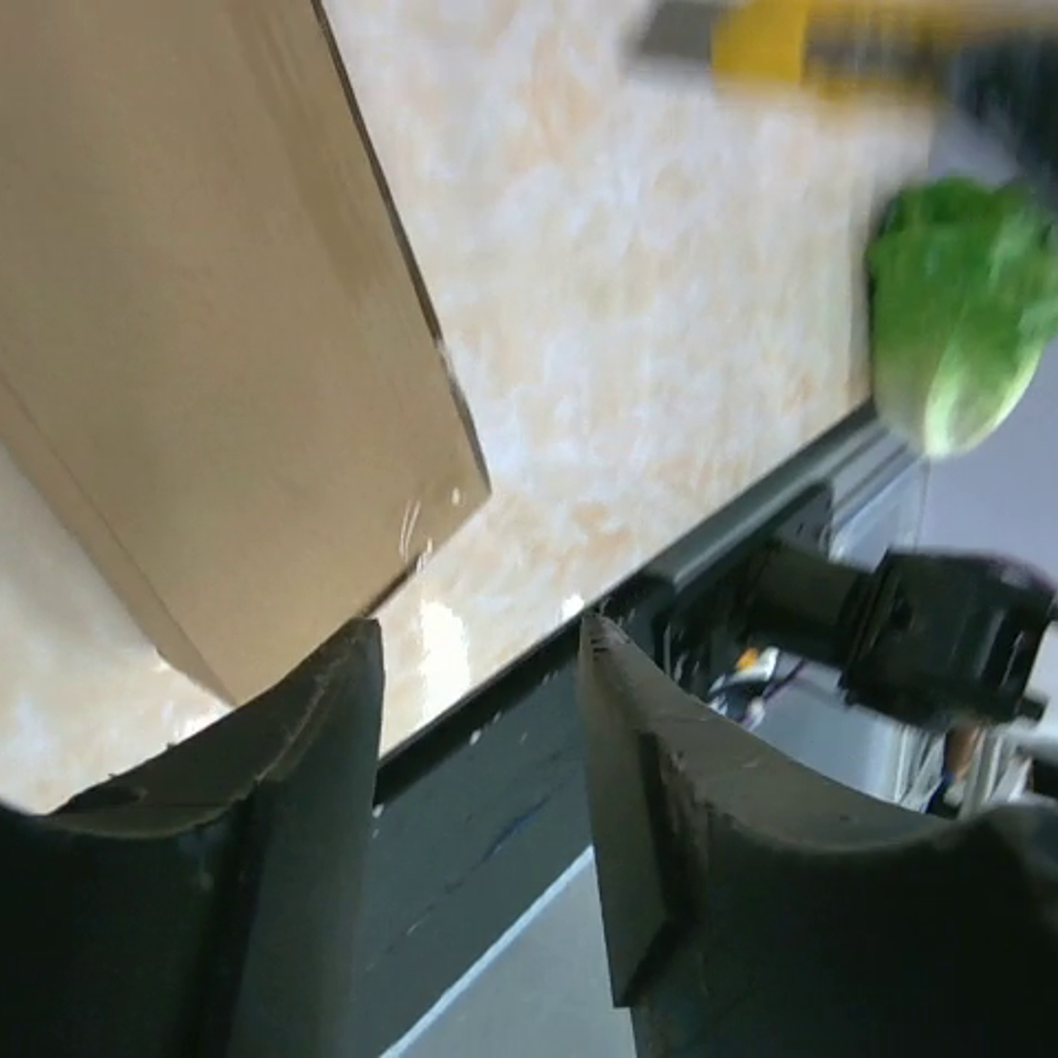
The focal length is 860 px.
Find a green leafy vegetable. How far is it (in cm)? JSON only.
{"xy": [957, 309], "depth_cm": 49.7}
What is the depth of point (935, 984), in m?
0.037
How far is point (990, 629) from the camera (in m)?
0.398
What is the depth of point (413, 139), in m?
0.262
